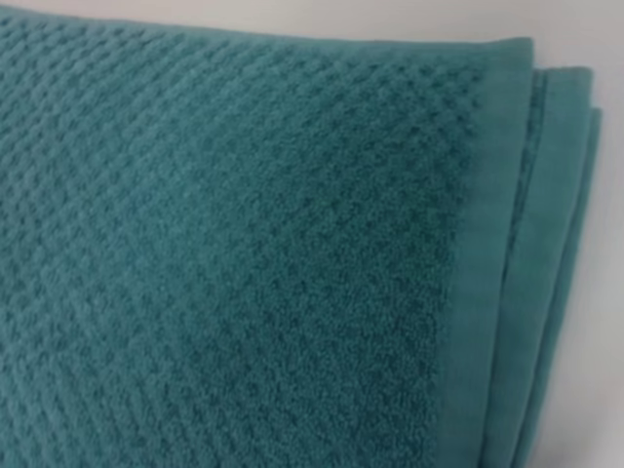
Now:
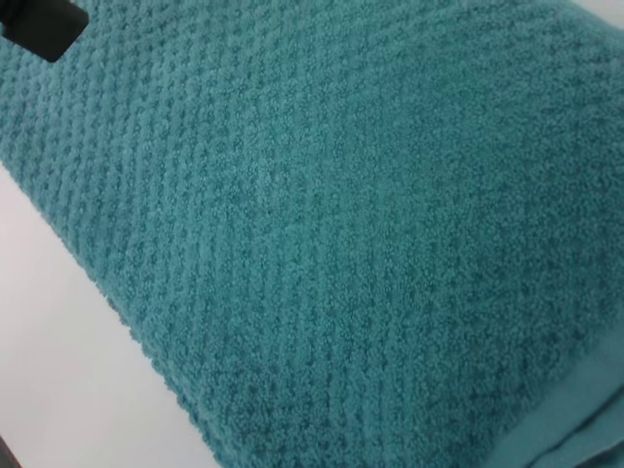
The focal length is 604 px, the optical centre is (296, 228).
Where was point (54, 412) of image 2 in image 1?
out of view
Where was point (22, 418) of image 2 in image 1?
out of view
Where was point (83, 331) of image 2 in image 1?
out of view
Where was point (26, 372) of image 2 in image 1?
out of view
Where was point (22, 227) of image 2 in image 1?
out of view
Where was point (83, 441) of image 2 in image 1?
out of view
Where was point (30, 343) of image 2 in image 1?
out of view
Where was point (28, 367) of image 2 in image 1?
out of view
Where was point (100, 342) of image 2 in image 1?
out of view
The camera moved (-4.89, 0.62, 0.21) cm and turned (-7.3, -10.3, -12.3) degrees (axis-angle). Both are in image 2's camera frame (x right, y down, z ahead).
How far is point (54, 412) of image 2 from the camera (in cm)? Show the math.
In image 1: out of view, so can't triangulate
Depth ~ 25.3 cm
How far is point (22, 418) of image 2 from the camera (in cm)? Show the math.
In image 1: out of view, so can't triangulate
Depth ~ 25.6 cm
